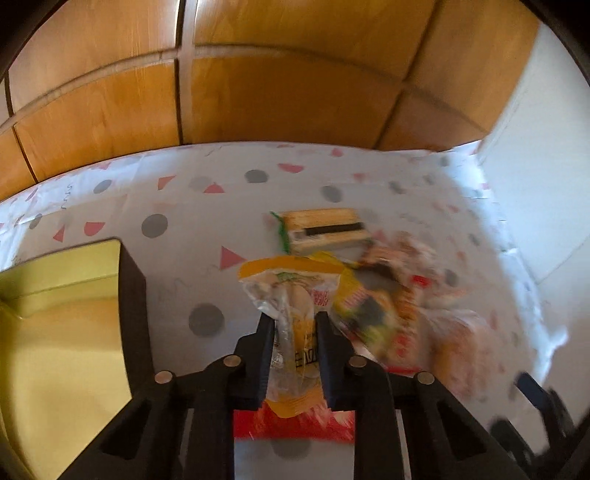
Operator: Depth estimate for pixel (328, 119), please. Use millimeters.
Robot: ~368 millimeters.
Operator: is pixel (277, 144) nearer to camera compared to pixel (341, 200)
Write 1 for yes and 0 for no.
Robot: 0
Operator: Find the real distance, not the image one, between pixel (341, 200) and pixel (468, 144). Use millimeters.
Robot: ~515 millimeters.
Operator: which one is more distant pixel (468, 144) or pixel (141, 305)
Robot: Pixel (468, 144).
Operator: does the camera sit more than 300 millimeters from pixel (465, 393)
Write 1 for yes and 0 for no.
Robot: 0
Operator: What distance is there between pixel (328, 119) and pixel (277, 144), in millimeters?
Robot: ~110 millimeters.
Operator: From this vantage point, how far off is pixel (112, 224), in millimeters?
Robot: ~211 millimeters.
